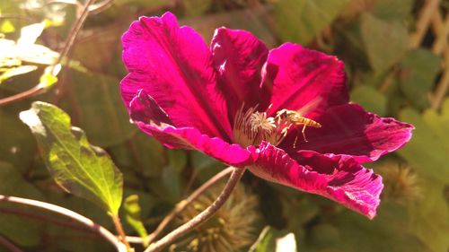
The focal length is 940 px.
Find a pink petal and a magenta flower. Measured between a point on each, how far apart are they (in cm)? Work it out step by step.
Pink petal: pixel (322, 177), depth ≈ 31.8 cm
Magenta flower: pixel (252, 104), depth ≈ 38.3 cm
Difference across the image ≈ 3.4 cm
Depth difference = 38.3 - 31.8 = 6.5 cm
Total distance = √(difference across the image² + depth difference²) = √(3.4² + 6.5²) = 7.3 cm
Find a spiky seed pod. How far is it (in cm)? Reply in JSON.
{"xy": [222, 223], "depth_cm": 43.5}
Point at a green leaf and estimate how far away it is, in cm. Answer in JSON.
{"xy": [74, 157], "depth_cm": 36.9}
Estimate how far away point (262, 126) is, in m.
0.368
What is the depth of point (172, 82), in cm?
36.1
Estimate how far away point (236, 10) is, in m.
0.570
